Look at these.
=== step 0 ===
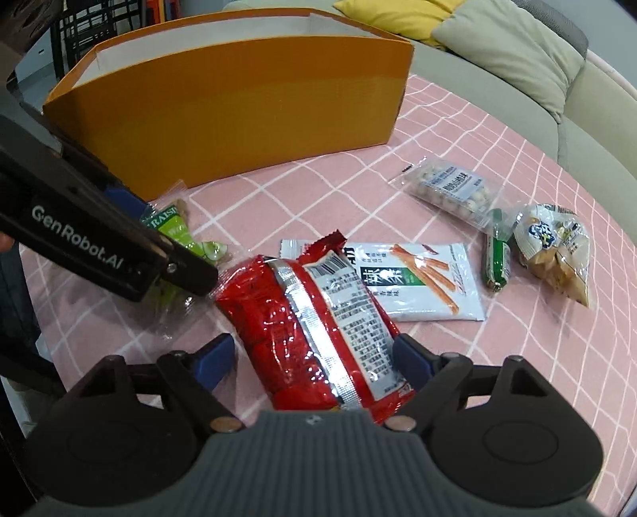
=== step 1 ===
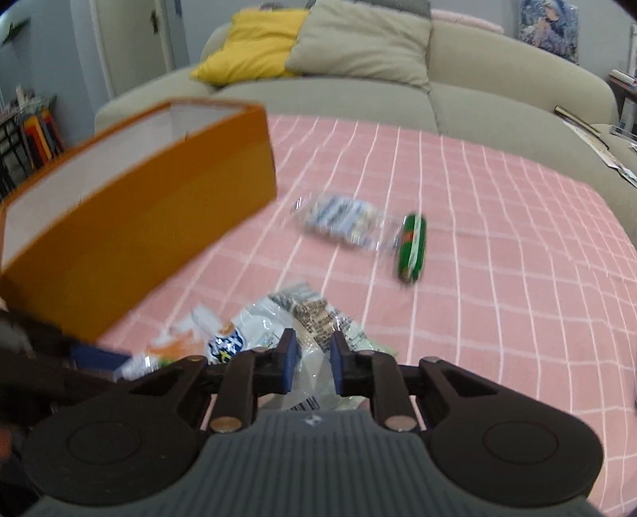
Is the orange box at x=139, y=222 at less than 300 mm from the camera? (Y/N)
Y
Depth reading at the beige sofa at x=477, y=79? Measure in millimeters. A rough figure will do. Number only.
832
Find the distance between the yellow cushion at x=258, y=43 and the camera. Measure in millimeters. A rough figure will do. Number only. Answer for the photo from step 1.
812
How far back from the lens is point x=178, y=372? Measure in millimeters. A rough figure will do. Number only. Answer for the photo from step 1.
80
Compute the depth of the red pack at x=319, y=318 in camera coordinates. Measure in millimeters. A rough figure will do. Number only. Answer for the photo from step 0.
130
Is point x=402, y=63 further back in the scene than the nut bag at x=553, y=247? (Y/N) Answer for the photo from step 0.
Y
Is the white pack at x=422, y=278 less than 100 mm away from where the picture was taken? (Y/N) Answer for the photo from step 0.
N
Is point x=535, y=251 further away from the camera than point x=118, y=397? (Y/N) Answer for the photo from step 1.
Y
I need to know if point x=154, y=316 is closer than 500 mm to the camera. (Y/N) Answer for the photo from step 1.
Y
